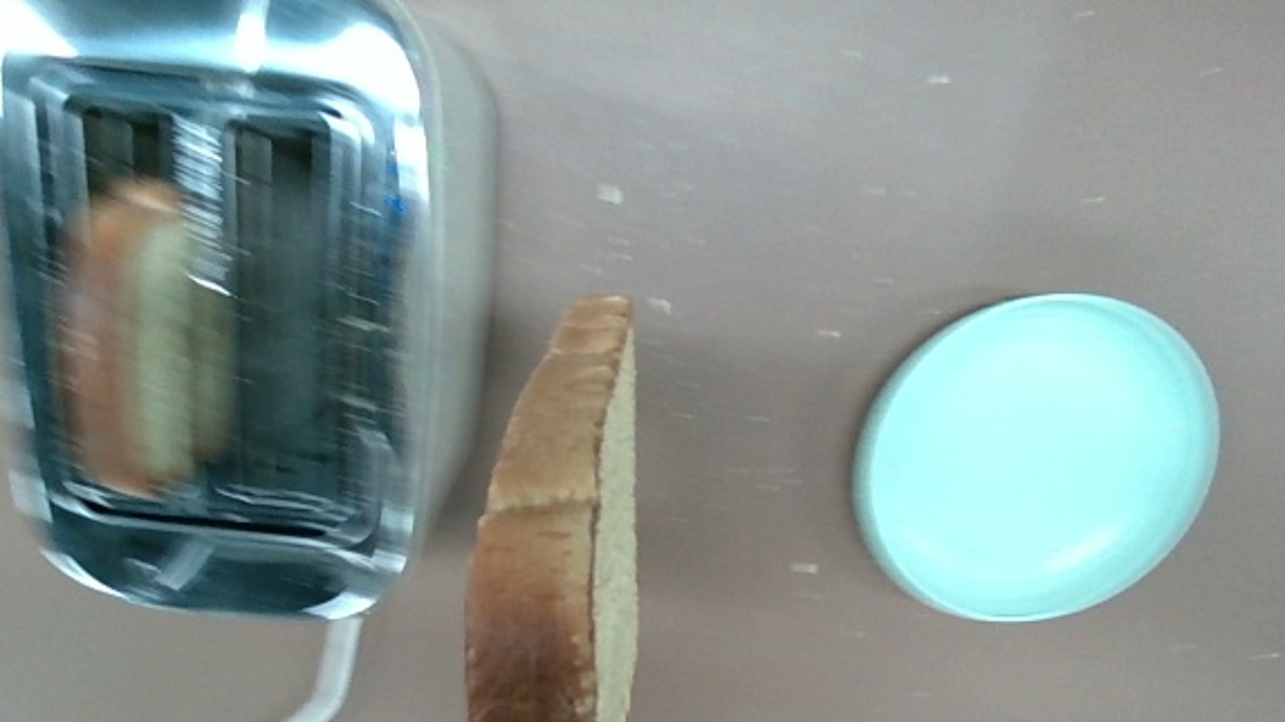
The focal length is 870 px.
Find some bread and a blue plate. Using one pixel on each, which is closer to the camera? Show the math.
Bread: pixel (146, 335), depth: about 29.3 cm
Blue plate: pixel (1037, 454), depth: about 51.0 cm
Comparison: 29.3 < 51.0
Closer to the camera: bread
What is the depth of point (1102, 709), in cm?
57.2
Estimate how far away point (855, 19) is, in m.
0.443
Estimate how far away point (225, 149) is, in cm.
29.4
